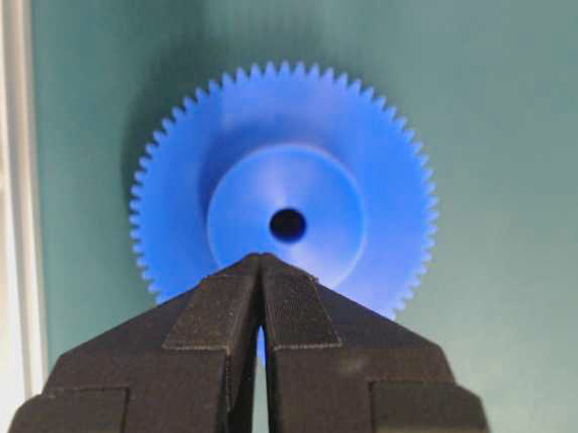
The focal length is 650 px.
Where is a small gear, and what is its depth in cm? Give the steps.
Location: (282, 217)
Opposite edges: (135, 176), (432, 195)
Size in pixels = √((432 − 135)² + (195 − 176)²) = 298 px
True size ≈ 9.9 cm
Distance from the camera = focal length × true size / size in pixels = 650 × 9.9 / 298 = 21.6 cm
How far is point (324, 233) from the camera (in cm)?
20.8
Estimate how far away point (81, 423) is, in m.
0.080
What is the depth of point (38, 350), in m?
0.224
